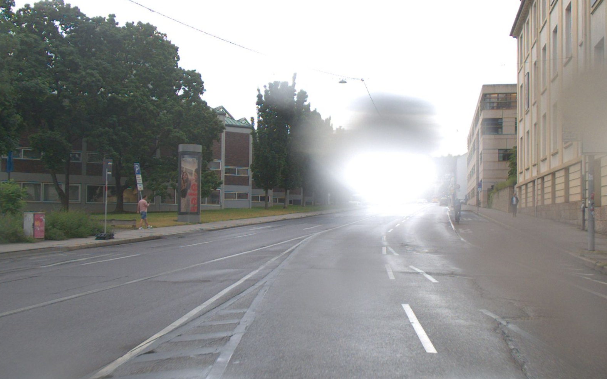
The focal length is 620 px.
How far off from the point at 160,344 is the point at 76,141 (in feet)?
158

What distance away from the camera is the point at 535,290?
10.5 m

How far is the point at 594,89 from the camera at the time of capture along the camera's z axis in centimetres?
1752

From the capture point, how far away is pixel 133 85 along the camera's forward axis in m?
50.6

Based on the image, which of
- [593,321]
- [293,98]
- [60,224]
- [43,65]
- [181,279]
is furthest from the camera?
[293,98]

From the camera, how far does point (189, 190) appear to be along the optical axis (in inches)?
1558

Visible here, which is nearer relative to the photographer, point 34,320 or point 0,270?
point 34,320

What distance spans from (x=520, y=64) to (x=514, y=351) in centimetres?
5776

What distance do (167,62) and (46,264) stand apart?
39745 millimetres

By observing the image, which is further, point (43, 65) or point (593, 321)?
point (43, 65)

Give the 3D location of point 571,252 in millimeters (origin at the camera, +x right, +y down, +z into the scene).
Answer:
(7580, 1695, 17355)

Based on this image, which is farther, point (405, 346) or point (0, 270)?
point (0, 270)

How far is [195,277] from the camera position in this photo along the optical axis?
12772 mm

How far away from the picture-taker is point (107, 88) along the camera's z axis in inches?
1900

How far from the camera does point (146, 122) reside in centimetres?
5408

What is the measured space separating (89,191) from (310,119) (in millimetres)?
30427

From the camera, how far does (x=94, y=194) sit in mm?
66667

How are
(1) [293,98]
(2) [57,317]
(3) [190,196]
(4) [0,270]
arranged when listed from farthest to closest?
(1) [293,98] > (3) [190,196] > (4) [0,270] > (2) [57,317]

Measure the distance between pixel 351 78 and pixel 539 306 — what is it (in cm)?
2914

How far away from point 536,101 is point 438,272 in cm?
4054

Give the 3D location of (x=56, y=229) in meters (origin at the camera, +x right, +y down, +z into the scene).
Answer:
(-9.58, 1.48, 24.49)

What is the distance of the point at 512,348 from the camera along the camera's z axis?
6.62 m

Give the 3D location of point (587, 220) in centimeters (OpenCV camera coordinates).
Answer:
(1298, 136, 2803)
